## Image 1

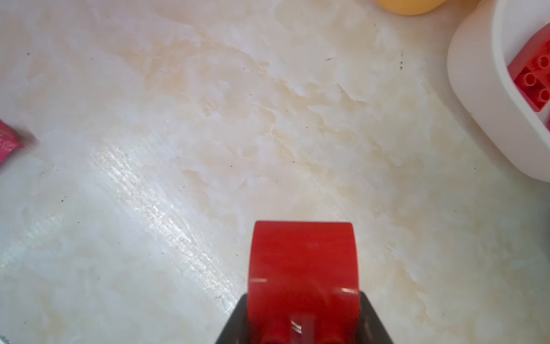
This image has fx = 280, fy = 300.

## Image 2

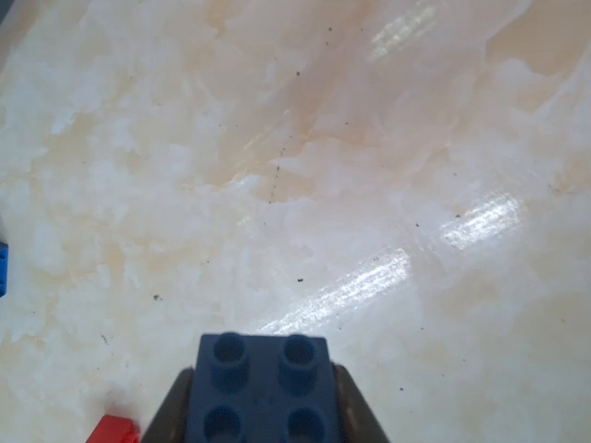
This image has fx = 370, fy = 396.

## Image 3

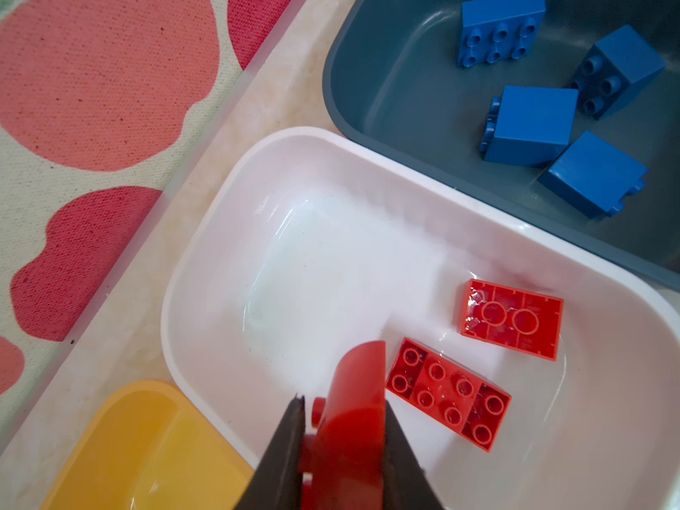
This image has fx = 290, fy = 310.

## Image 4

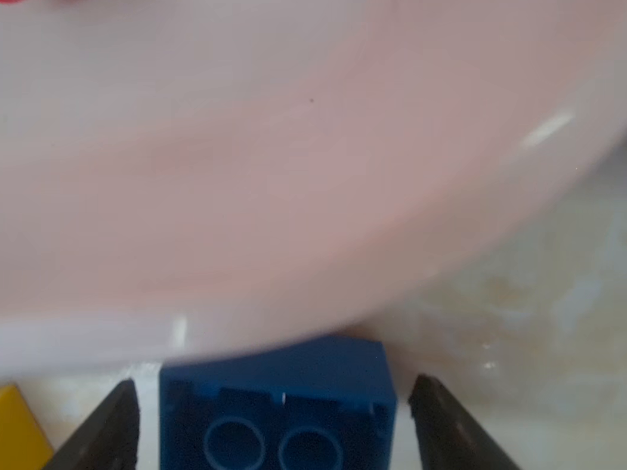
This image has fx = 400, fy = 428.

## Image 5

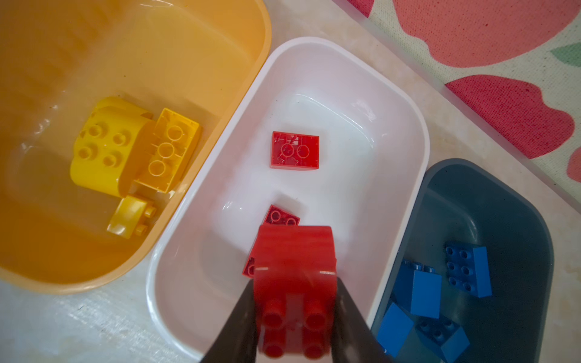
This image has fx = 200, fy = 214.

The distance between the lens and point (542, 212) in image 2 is 15.5 centimeters.
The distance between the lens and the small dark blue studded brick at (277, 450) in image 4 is 9.4 centimeters.
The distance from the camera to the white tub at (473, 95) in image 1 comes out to 17.7 centimeters.
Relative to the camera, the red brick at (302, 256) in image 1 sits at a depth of 8.2 centimeters.
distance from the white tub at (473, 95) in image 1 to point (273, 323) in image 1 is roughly 19.1 centimeters
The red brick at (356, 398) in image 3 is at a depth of 7.7 centimeters.
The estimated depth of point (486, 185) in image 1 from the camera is 21.2 centimeters.
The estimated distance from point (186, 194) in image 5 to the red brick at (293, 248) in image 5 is 9.2 centimeters.
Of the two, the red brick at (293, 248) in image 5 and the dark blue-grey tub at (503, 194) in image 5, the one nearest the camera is the red brick.
